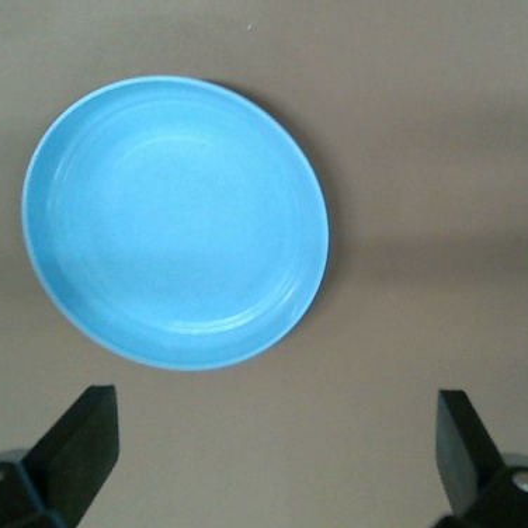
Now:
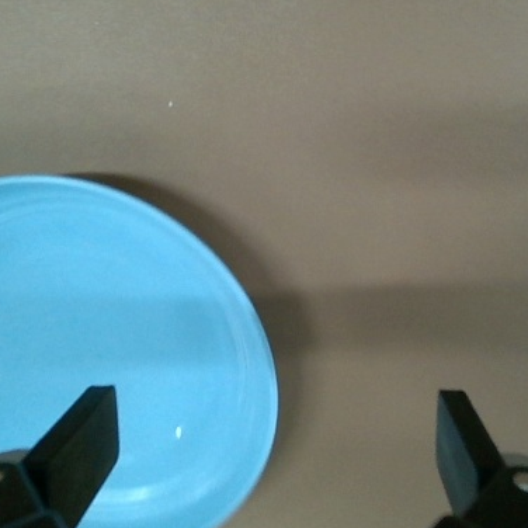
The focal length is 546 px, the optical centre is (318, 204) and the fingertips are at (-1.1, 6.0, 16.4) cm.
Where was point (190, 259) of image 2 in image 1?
[269, 144]
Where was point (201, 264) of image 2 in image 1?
[278, 148]
